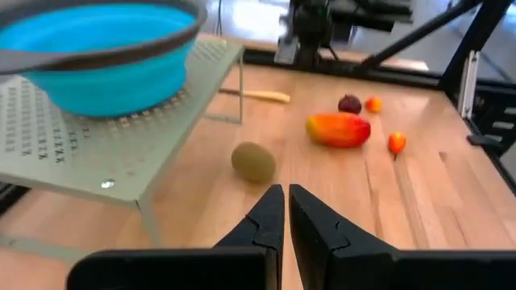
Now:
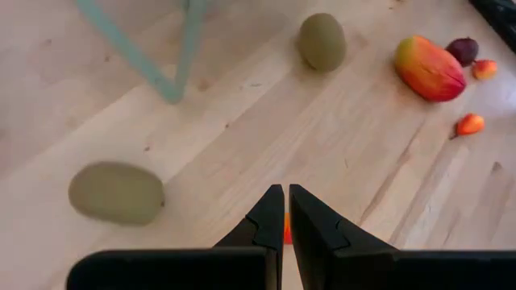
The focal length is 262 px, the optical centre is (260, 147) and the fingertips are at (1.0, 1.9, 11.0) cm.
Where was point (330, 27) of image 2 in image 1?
[250, 149]
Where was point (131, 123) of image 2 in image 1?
out of view
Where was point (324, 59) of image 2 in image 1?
[262, 170]
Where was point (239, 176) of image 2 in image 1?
out of view
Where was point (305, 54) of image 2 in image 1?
[247, 176]
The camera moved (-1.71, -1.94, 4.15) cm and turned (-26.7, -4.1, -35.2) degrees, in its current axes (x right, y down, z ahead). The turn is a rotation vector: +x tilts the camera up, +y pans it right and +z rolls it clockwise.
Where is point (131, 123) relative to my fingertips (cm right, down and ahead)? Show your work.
In image 1: out of view, so can't triangulate
Depth by eye: about 25.2 cm
Right of the camera = (x - centre x) * depth / focal length = (131 - 260) * 25.2 / 262 = -12.4 cm
Down from the camera = (y - centre y) * depth / focal length = (123 - 147) * 25.2 / 262 = -2.3 cm
Offset = (right, down, depth) - fingertips = (-12.4, -2.3, 25.2) - (1.0, 1.9, 11.0) = (-13.4, -4.2, 14.2) cm
Between the fingers? no
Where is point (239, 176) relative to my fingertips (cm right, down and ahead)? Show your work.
In image 1: out of view, so can't triangulate
Depth by eye: about 27.6 cm
Right of the camera = (x - centre x) * depth / focal length = (239 - 260) * 27.6 / 262 = -2.2 cm
Down from the camera = (y - centre y) * depth / focal length = (176 - 147) * 27.6 / 262 = 3.1 cm
Offset = (right, down, depth) - fingertips = (-2.2, 3.1, 27.6) - (1.0, 1.9, 11.0) = (-3.2, 1.2, 16.6) cm
Between the fingers? no
